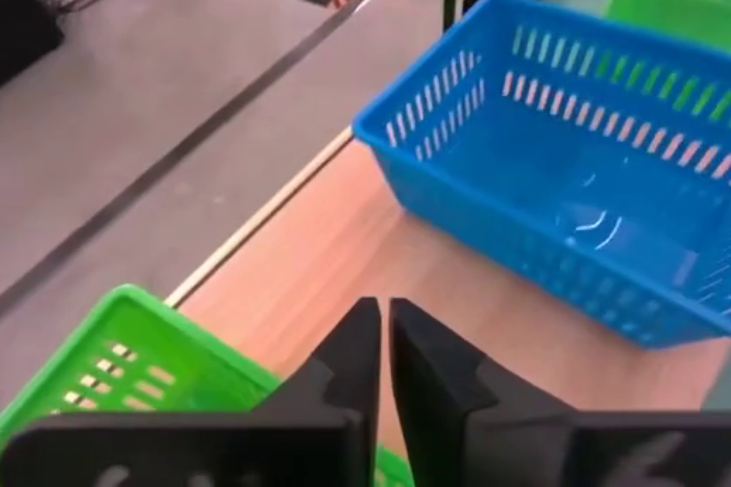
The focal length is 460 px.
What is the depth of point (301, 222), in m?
0.243
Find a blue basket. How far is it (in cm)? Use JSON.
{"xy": [575, 136], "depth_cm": 24.1}
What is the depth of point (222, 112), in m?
1.622
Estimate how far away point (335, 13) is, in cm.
182.9
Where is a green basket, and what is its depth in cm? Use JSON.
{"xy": [728, 13], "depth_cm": 30.9}
